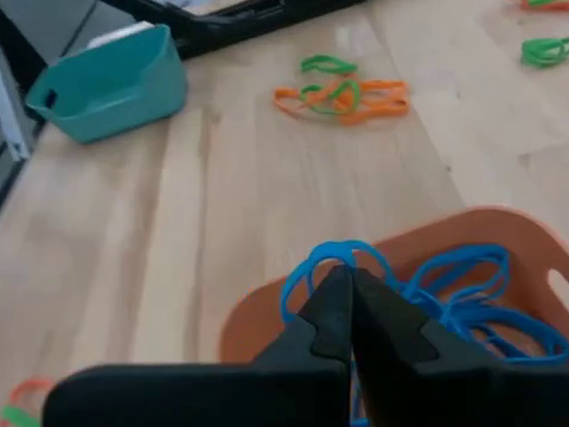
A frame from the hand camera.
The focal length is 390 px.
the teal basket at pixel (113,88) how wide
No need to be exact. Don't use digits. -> fifteen centimetres
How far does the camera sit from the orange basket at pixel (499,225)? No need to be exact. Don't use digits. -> eighteen centimetres
